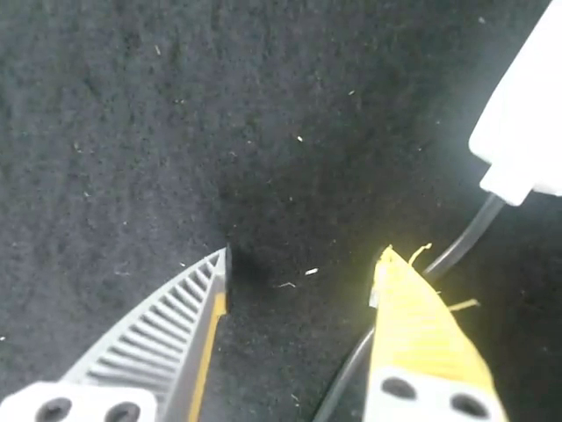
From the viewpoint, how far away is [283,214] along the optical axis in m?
0.127

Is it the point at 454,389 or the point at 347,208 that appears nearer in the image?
the point at 454,389

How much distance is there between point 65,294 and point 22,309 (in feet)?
0.052

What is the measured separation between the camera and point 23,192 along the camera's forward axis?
12.7cm

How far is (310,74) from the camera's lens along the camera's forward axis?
0.398ft

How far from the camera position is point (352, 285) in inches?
5.10

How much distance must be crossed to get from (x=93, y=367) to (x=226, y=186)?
6.3cm

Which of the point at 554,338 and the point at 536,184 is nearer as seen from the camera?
the point at 536,184

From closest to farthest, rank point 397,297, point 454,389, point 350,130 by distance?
1. point 454,389
2. point 397,297
3. point 350,130

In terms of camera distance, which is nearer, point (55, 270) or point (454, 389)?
point (454, 389)

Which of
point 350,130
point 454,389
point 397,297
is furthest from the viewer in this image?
point 350,130

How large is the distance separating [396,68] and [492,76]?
2.9 centimetres

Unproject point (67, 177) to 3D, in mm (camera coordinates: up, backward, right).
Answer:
(9, -126, -64)

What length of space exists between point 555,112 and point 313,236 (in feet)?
0.239

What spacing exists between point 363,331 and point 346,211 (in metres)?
0.040

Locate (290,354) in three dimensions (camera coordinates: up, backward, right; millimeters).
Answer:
(-49, -133, 6)

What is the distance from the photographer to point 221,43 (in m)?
0.120

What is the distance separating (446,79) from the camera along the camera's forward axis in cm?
12.1

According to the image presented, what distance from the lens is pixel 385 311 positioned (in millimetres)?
97

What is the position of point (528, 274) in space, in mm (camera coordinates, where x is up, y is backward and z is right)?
(-22, -127, 82)

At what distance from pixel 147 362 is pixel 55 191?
0.235 feet

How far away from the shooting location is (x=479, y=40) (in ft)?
0.389

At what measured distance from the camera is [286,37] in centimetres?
12.0
